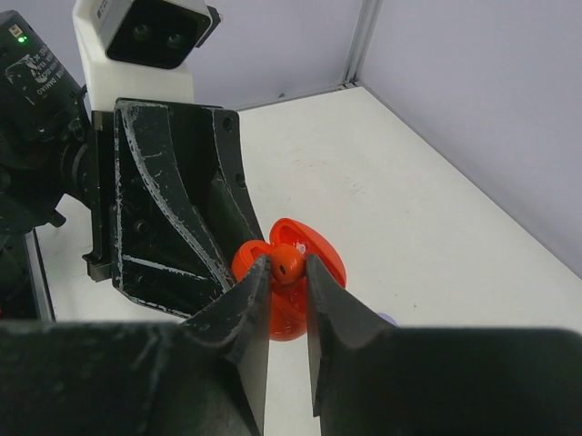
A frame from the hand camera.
estimated 3D distance, the surface at <432, 122> to the surface at <399, 289> ... 40.5 cm.
the surface at <469, 414> depth value ... 3.0 cm.
the surface at <432, 122> depth estimate ... 73.2 cm.
camera proximity the surface at <399, 289> vs the surface at <410, 87> ... The surface at <399, 289>.
camera proximity the surface at <346, 144> vs the surface at <276, 79> ... The surface at <346, 144>.
distance between the surface at <276, 79> and the surface at <469, 414> ... 84.5 cm.
distance camera to the surface at <502, 225> ... 61.2 cm.
d(the surface at <346, 144>, the surface at <410, 87>) ... 21.1 cm.
